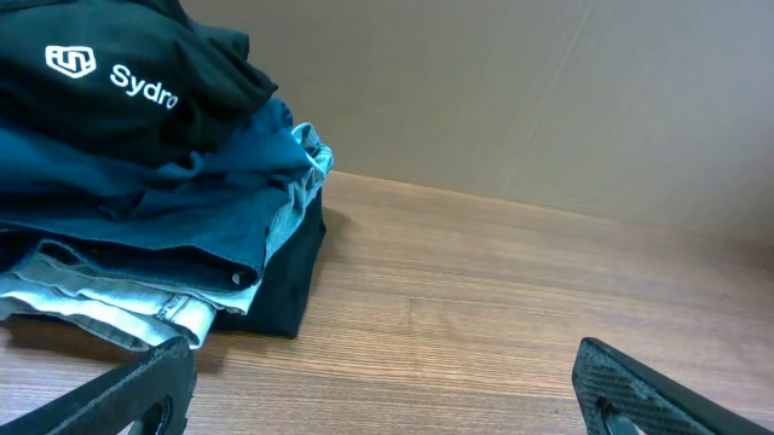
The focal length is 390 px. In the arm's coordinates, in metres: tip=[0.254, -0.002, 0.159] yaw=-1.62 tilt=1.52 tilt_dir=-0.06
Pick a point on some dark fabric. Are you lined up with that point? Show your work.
Dark fabric: at (160, 58)
Spot straight below the gripper: below the image
Gap right in the image: about -0.142 m
Gap up in the image: about 0.181 m
Image right, in the arm's axes = (cos(yaw), sin(yaw)) = (cos(-1.62), sin(-1.62)) = (-0.049, -0.999)
Image up, in the arm's axes = (-sin(yaw), cos(yaw)) = (0.999, -0.049)
Move = gap right * image right + gap up * image up = -0.142 * (-0.049, -0.999) + 0.181 * (0.999, -0.049) = (0.188, 0.133) m
New position = tip + move = (0.254, -0.002) + (0.188, 0.133) = (0.442, 0.131) m
Distance to move = sqrt(0.188^2 + 0.133^2) = 0.230 m
Lined up (within 0.02 m)? 0.230 >= 0.02, so no
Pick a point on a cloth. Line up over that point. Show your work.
Cloth: at (175, 236)
Spot straight below the gripper: below the image
Gap right in the image: about -0.121 m
Gap up in the image: about 0.149 m
Image right, in the arm's axes = (cos(yaw), sin(yaw)) = (cos(-1.62), sin(-1.62)) = (-0.049, -0.999)
Image up, in the arm's axes = (-sin(yaw), cos(yaw)) = (0.999, -0.049)
Move = gap right * image right + gap up * image up = -0.121 * (-0.049, -0.999) + 0.149 * (0.999, -0.049) = (0.155, 0.114) m
New position = tip + move = (0.254, -0.002) + (0.155, 0.114) = (0.409, 0.112) m
Distance to move = sqrt(0.155^2 + 0.114^2) = 0.192 m
Lined up to begin with (within 0.02 m)? 0.192 >= 0.02, so no
